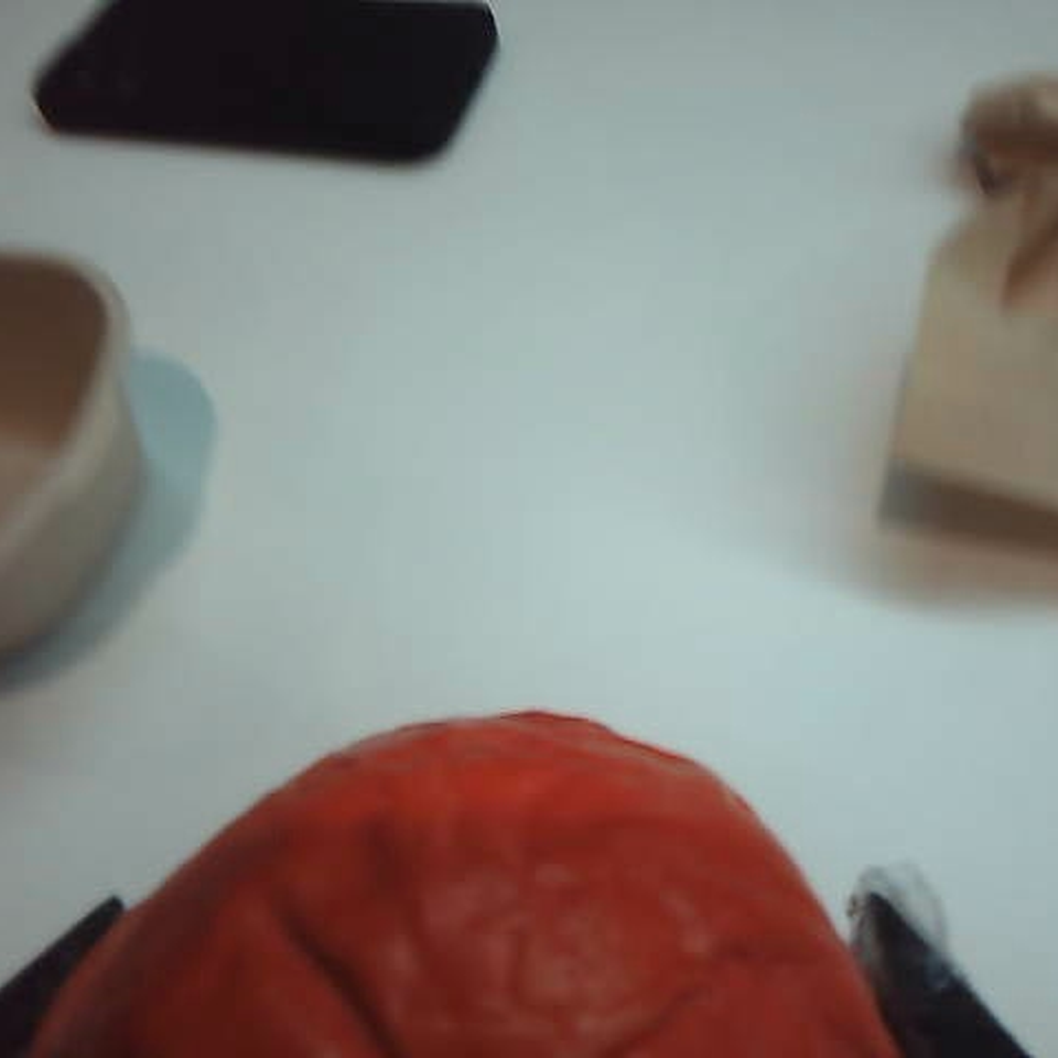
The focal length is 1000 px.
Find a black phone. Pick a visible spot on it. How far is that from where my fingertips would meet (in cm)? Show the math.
Where the fingertips would meet: pixel (507, 915), depth: about 9.6 cm
Black phone: pixel (371, 78), depth: about 36.0 cm
Ahead = object depth - fingertip depth = 36.0 - 9.6 = 26.4 cm
Right of the fingertips: about -7.3 cm
Down from the fingertips: about -19.7 cm
Total distance = sqrt(ahead^2 + right^2 + down^2) = sqrt(26.4^2 + (-7.3)^2 + (-19.7)^2) = 33.7 cm
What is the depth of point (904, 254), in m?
0.31
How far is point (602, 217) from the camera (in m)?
0.33
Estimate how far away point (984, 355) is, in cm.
23.0
